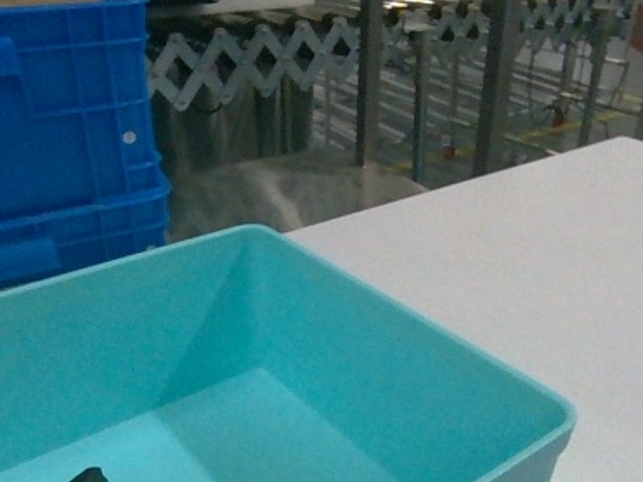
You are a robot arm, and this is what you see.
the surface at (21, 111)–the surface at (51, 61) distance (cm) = 4.5
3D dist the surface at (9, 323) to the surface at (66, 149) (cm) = 26.0
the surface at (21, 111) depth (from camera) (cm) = 55.6
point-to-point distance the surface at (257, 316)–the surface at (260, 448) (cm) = 8.6
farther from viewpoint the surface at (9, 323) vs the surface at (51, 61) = surface at (51, 61)
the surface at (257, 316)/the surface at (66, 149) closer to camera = surface at (257, 316)
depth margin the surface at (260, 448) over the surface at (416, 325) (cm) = 6.5
